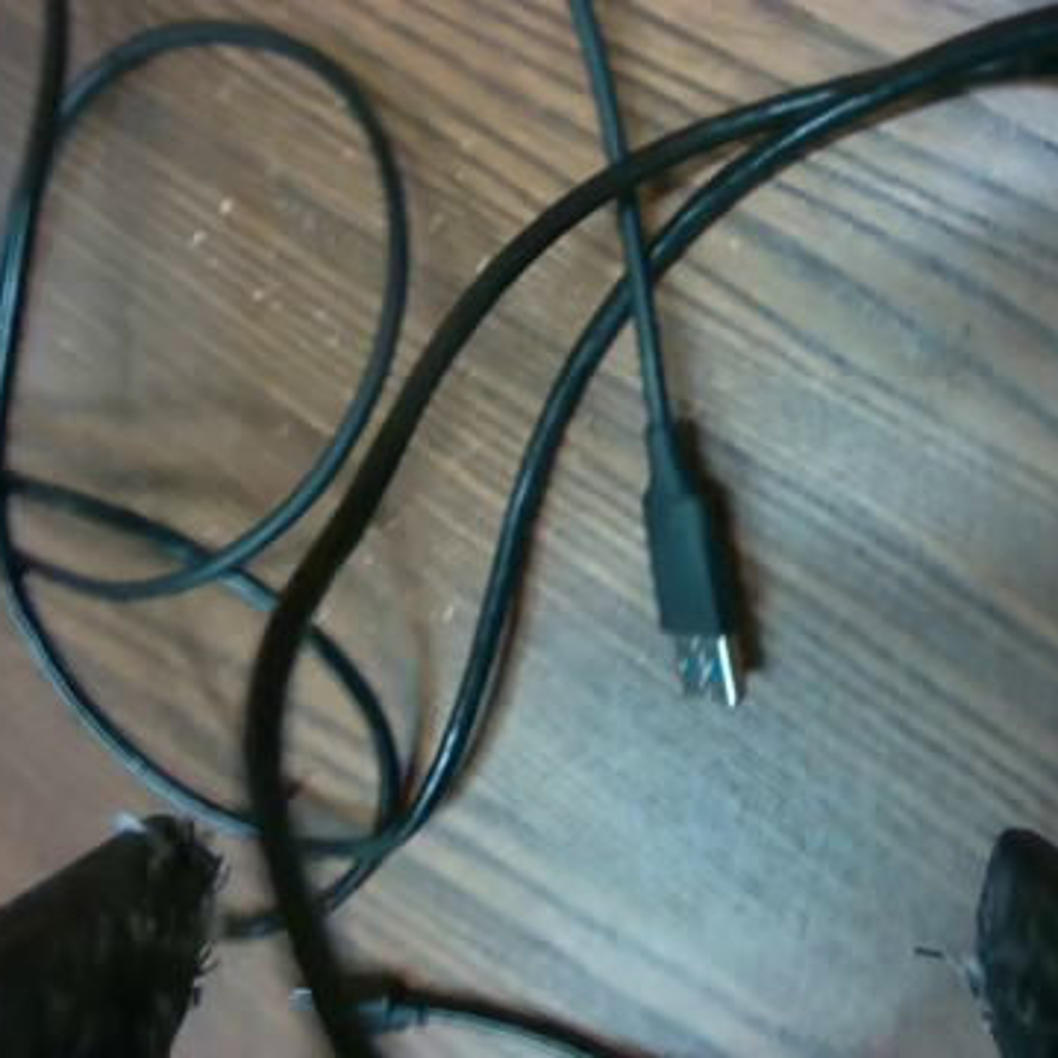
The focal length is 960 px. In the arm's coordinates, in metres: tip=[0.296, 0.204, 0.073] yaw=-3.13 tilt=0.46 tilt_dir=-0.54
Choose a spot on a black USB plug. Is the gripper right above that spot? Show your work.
Black USB plug: at (692, 562)
Going straight down, the gripper lands at: (788, 641)
Error right in the image ≈ -0.015 m
Error up in the image ≈ 0.014 m
Image right, in the arm's axes = (cos(yaw), sin(yaw)) = (cos(-3.13), sin(-3.13)) = (-1.000, -0.012)
Image up, in the arm's axes = (-sin(yaw), cos(yaw)) = (0.012, -1.000)
Move = error right × image right + error up × image up = -0.015 × (-1.000, -0.012) + 0.014 × (0.012, -1.000) = (0.015, -0.014) m
New position = tip + move = (0.296, 0.204) + (0.015, -0.014) = (0.311, 0.190) m
Length of the move = √(0.015² + (-0.014)²) = 0.021 m
Lined up (within 0.02 m)? 0.021 ≥ 0.02, so no
